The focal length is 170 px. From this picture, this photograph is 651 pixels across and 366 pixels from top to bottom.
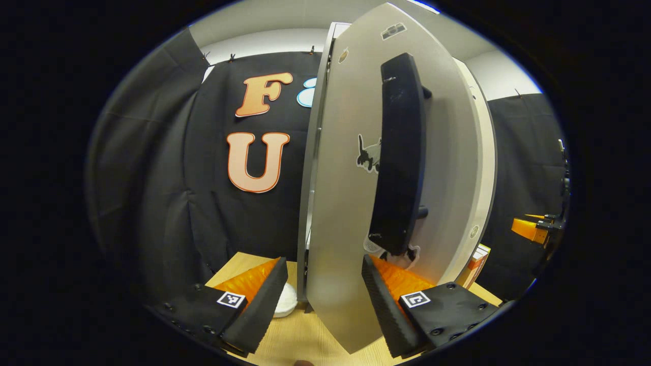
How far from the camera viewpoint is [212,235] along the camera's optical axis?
71.9 cm

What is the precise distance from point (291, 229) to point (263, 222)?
0.147 meters

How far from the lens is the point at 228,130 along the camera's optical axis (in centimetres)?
70.8

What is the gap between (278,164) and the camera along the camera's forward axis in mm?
725

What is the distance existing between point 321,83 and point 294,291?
578 millimetres

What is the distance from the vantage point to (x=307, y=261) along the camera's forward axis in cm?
32.5

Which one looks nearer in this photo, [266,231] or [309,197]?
[309,197]

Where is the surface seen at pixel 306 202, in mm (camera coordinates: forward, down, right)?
(295, 35, -35)

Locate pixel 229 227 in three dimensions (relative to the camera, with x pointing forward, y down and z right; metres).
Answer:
(0.765, 0.268, -0.532)

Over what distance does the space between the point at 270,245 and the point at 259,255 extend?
0.120 m

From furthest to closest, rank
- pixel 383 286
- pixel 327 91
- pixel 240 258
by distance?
1. pixel 240 258
2. pixel 327 91
3. pixel 383 286

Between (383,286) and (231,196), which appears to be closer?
(383,286)

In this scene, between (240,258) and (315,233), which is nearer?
(315,233)

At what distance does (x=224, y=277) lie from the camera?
1.590ft

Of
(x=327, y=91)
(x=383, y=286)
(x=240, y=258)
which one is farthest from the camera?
(x=240, y=258)

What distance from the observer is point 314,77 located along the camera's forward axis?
2.428ft

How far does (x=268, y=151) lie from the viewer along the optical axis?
71.6cm

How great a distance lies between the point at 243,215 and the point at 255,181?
221mm

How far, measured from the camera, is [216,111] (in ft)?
2.232

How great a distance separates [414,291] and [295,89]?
0.958 meters

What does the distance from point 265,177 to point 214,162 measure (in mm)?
328

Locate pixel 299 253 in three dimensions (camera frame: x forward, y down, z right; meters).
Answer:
(0.319, 0.169, -0.056)

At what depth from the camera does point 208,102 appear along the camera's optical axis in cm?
64.8
